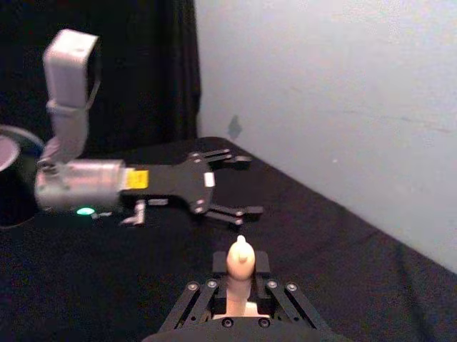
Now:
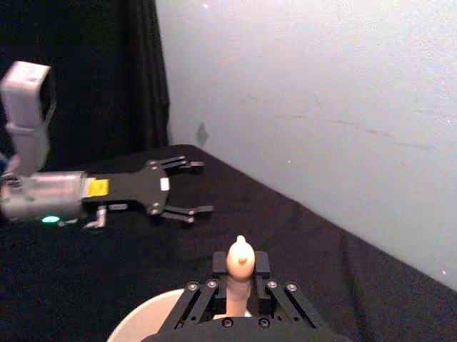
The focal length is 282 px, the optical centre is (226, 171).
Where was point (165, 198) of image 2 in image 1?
[210, 195]
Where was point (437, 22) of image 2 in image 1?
out of view
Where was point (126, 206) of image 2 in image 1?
[166, 201]
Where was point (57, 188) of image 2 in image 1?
[94, 178]
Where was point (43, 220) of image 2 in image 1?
[77, 212]
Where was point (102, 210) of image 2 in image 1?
[141, 205]
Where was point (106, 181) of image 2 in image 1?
[146, 172]
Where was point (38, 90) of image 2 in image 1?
[85, 63]
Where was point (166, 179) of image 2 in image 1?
[211, 174]
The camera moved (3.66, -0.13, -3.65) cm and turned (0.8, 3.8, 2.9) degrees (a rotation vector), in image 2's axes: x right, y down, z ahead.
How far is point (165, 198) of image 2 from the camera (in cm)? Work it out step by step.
Same point in image 1: (210, 195)
Lens distortion: small
Corrected for the turn = (210, 195) rotated by (-0.8, -3.8, -2.9) degrees = (192, 200)
Shift in x = 192 - 165 = 27 px
Pixels from centre = 192 - 226 = -34 px
Depth = (focal length · move right - pixels from centre · move ahead) / shift = (282 · 3.66 - (-34) · (-3.65)) / 27 = (1032.12 - 124.1) / 27 = 908.02 / 27 = 33.6 cm
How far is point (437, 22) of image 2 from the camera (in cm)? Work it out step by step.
Same point in image 1: out of view, so can't triangulate
Estimated depth ≈ 31.3 cm
